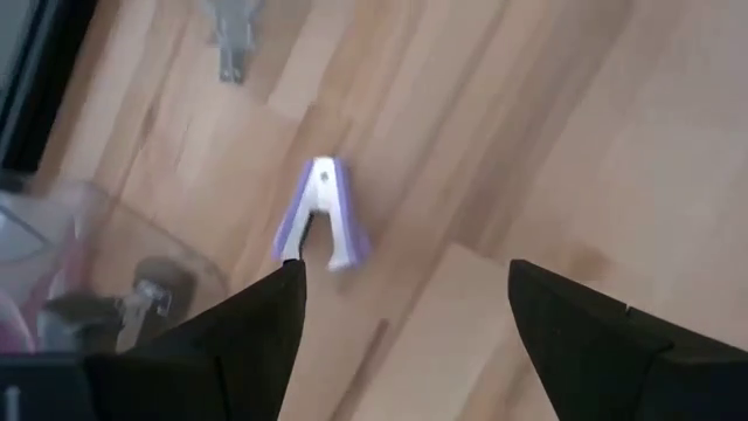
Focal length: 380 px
From the end effector fingertips to the lilac stapler remover it is 88mm.
